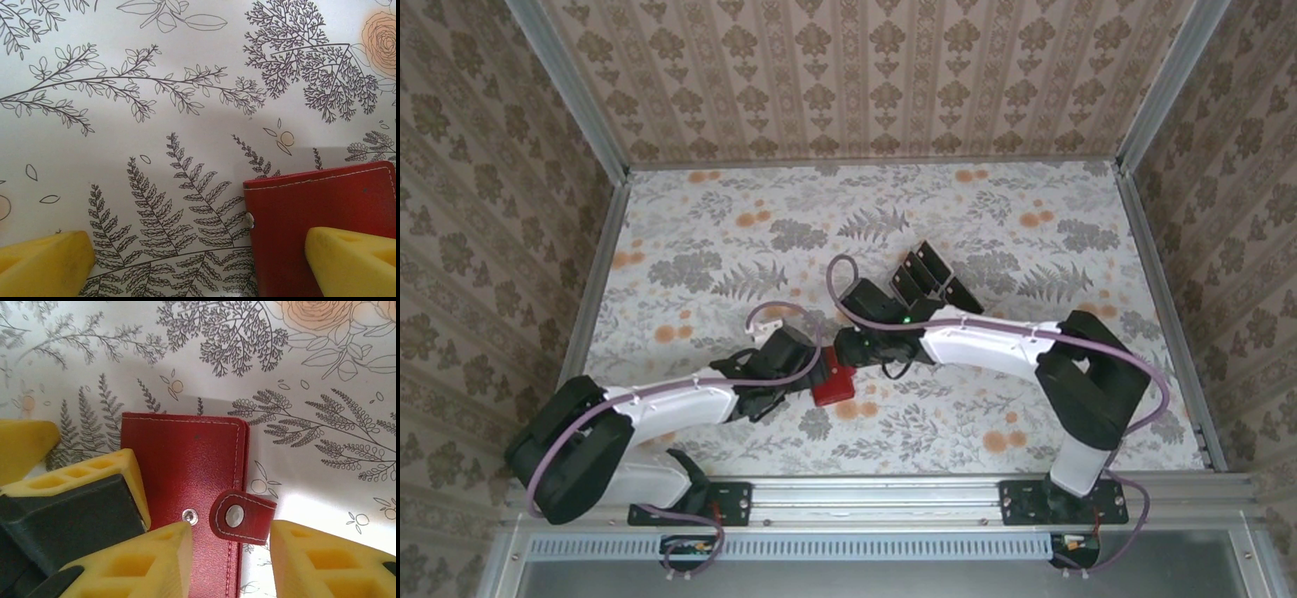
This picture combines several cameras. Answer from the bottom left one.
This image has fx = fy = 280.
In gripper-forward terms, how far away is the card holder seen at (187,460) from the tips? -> around 5.1 centimetres
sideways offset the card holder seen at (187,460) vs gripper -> 2.1 centimetres left
